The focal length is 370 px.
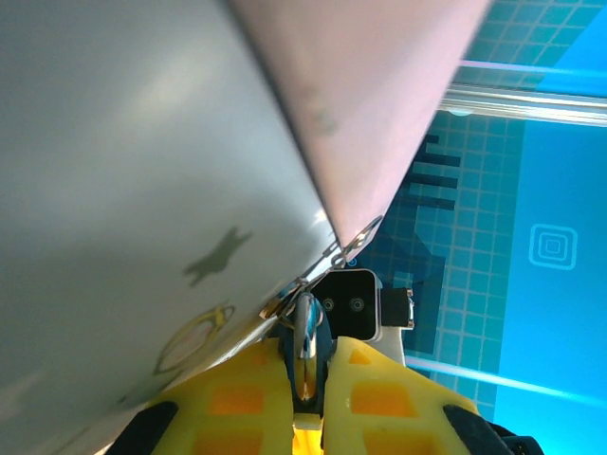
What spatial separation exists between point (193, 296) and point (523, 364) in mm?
724

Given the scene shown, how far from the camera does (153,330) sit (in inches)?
2.28

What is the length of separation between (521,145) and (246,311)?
761mm

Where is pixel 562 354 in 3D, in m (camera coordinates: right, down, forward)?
(0.439, 0.217, 0.618)

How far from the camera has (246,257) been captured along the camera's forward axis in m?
0.064

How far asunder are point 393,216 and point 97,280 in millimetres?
692

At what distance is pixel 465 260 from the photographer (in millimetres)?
671

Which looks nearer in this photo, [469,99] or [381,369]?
[381,369]

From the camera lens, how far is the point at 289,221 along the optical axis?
0.067 m

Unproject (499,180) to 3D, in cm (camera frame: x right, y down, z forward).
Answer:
(36.7, -8.7, 68.7)

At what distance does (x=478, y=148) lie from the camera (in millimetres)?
704

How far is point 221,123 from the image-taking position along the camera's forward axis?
0.127ft

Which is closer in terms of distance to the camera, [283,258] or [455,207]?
[283,258]

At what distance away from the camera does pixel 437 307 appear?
2.175ft

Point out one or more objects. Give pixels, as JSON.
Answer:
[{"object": "blurred tin", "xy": [143, 114]}]

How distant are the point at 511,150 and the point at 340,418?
766mm

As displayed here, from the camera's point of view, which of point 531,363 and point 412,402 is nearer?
point 412,402

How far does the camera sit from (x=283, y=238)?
70mm
